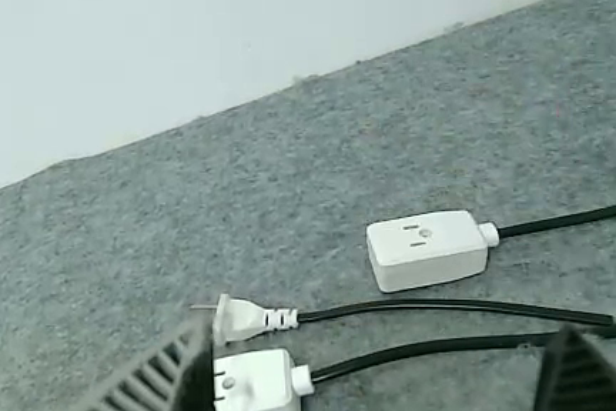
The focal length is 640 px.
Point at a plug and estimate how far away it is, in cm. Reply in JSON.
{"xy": [425, 249], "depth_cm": 28.1}
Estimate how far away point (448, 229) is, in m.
0.287
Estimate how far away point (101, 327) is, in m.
0.329
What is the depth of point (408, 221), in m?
0.297
